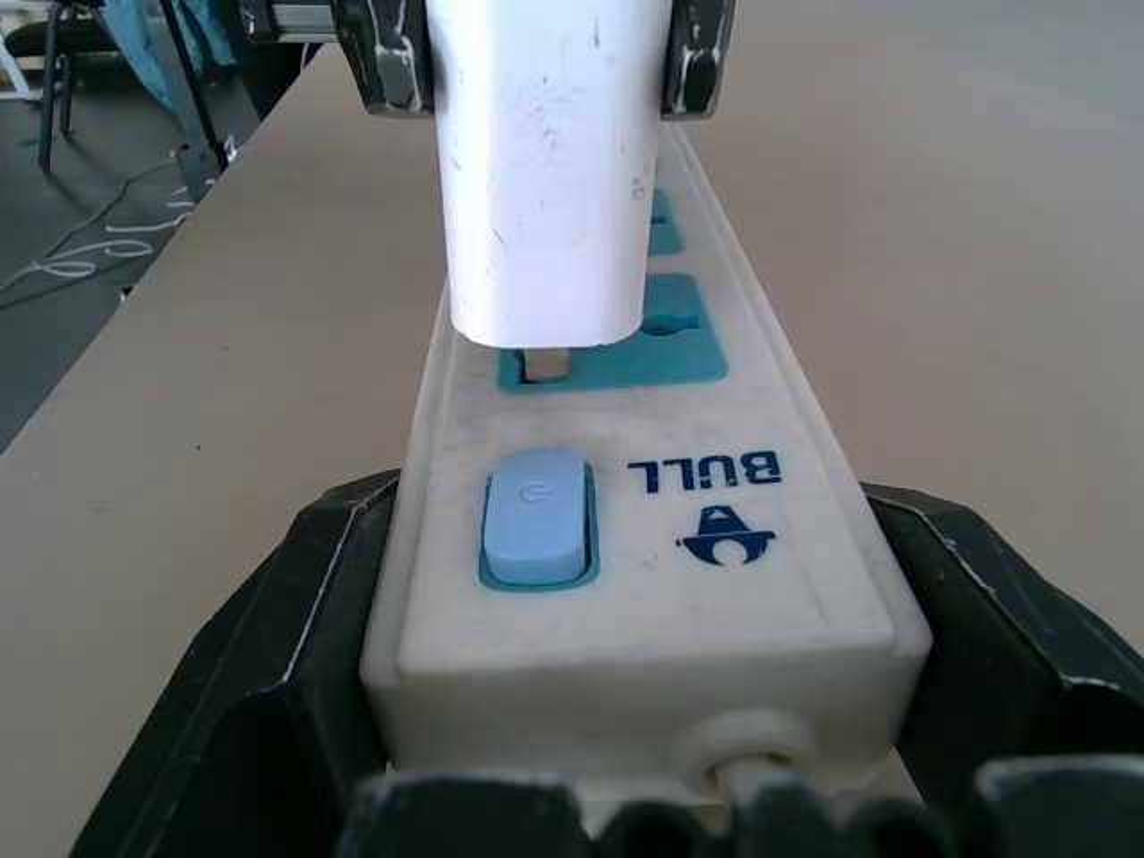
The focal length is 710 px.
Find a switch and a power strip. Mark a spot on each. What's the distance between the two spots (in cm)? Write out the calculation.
Switch: at (533, 537), depth ≈ 7.2 cm
Power strip: at (744, 626), depth ≈ 6.7 cm
Difference in the image plane ≈ 2.2 cm
Depth difference = 7.2 − 6.7 = 0.5 cm
Total distance = √(difference in the image plane² + depth difference²) = √(2.2² + 0.5²) = 2.3 cm
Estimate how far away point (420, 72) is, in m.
0.070
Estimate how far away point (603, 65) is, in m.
0.069
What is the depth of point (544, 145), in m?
0.073
